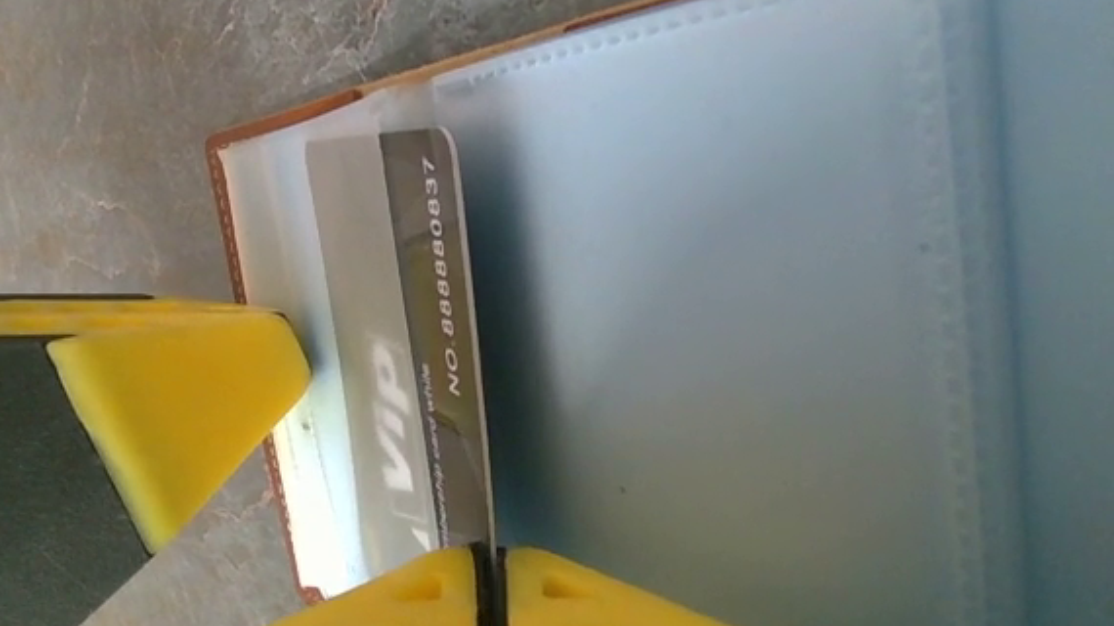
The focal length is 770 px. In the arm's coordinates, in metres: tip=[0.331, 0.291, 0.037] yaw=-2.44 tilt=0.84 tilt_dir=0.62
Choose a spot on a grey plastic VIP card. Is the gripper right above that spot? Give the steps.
Grey plastic VIP card: at (399, 284)
Going straight down, the gripper lands at: (570, 537)
Gap right in the image ≈ -0.030 m
Gap up in the image ≈ 0.029 m
Image right, in the arm's axes = (cos(yaw), sin(yaw)) = (cos(-2.44), sin(-2.44)) = (-0.764, -0.645)
Image up, in the arm's axes = (-sin(yaw), cos(yaw)) = (0.645, -0.764)
Move = gap right · image right + gap up · image up = -0.030 · (-0.764, -0.645) + 0.029 · (0.645, -0.764) = (0.042, -0.003) m
Target = tip + move = (0.331, 0.291) + (0.042, -0.003) = (0.373, 0.288) m
Length of the move = √(0.042² + (-0.003)²) = 0.042 m
Lined up (within 0.02 m)? 0.042 ≥ 0.02, so no
